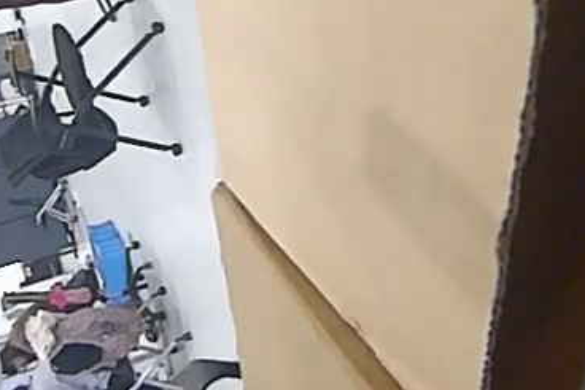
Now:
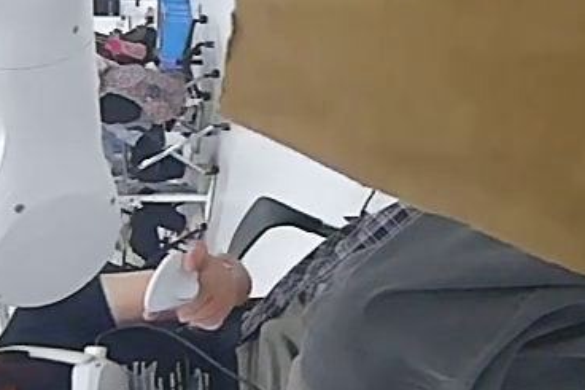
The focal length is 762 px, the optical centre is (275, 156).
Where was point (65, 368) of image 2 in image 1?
out of view
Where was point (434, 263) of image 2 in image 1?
hidden
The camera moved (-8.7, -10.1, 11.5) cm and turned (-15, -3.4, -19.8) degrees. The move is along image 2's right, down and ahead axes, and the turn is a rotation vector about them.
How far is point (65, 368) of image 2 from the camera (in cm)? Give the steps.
Same point in image 1: out of view, so can't triangulate
Depth by eye: about 97.4 cm
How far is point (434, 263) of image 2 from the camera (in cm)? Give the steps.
Same point in image 1: hidden, so can't triangulate
Depth by eye: about 74.9 cm
